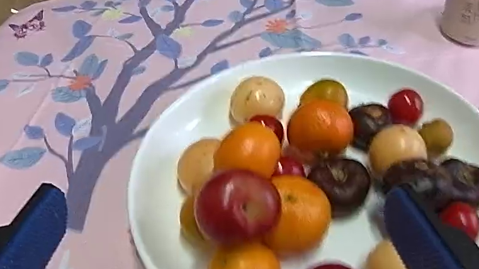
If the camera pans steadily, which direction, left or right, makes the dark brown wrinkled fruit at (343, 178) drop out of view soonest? Left.
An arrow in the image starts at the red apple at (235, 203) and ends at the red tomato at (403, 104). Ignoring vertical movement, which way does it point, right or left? Right.
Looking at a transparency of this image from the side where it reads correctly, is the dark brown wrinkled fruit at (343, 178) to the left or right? Right.
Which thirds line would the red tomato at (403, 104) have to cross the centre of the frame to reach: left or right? Left.
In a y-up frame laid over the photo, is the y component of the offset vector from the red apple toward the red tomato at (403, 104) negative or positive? Positive.
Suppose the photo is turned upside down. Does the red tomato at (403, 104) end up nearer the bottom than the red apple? Yes.
